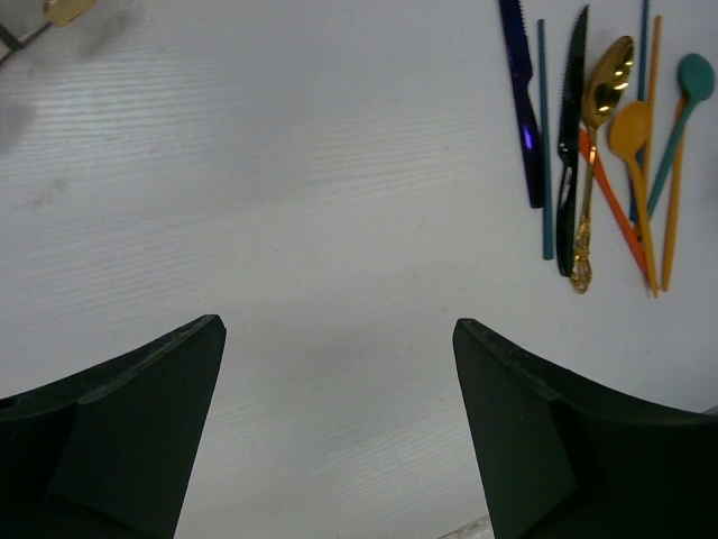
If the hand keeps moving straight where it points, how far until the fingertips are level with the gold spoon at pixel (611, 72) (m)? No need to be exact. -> 0.25 m along the approach axis.
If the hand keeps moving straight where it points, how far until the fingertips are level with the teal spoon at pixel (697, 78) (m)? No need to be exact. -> 0.30 m along the approach axis.
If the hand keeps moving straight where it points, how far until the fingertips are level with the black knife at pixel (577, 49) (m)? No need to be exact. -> 0.28 m along the approach axis.
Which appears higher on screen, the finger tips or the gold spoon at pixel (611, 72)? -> The gold spoon at pixel (611, 72) is higher in the image.
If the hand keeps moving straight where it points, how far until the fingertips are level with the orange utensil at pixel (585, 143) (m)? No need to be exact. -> 0.23 m along the approach axis.
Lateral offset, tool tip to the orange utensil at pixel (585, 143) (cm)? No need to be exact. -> 19 cm right to line up with the orange utensil at pixel (585, 143).
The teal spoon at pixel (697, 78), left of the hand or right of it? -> Going by the photo, right.
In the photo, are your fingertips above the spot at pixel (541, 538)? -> Yes.
